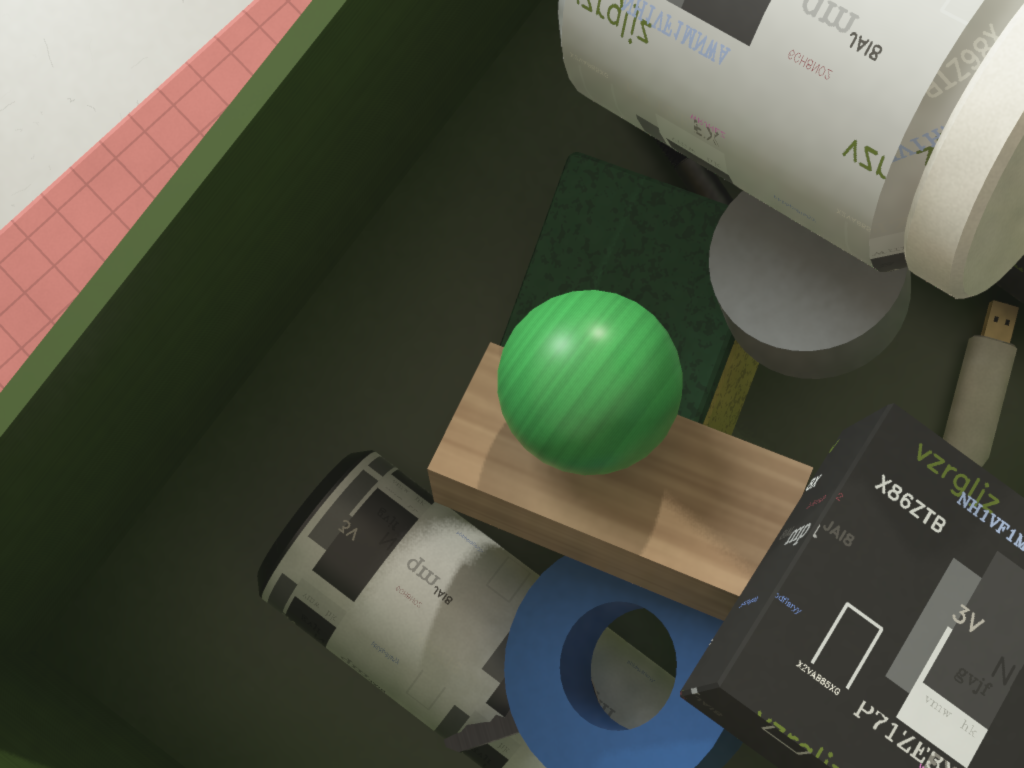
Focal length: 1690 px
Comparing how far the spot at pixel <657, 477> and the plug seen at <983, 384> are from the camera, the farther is the plug seen at <983, 384>.
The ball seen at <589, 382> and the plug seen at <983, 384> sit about 18.7 cm from each other.
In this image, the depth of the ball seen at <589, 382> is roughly 37.0 cm.
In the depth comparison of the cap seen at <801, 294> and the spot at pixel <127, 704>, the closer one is the cap seen at <801, 294>.
